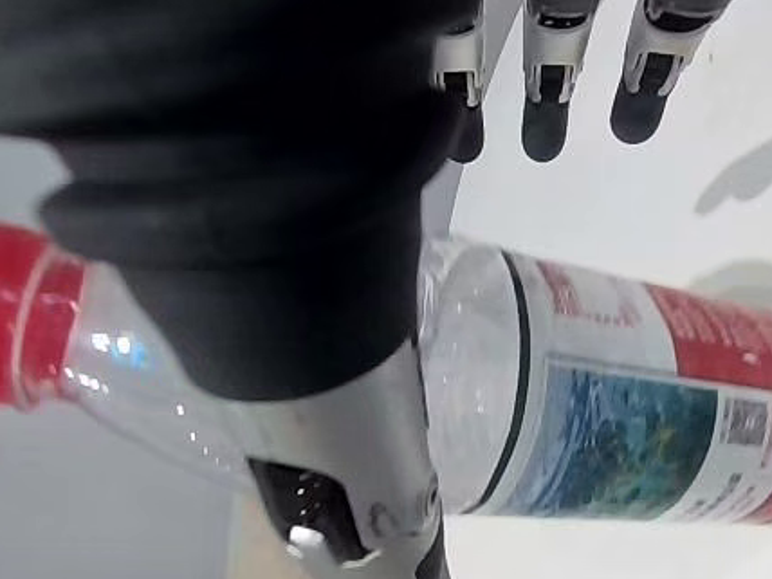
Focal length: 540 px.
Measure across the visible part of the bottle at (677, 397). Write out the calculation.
Actual size ≈ 5.5 cm
Edges: (673, 520), (682, 293)
Apparent size = √((682 - 673)² + (520 - 293)²) = 227 px
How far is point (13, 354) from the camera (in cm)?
10.0
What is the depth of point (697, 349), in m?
0.125
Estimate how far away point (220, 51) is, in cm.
4.2
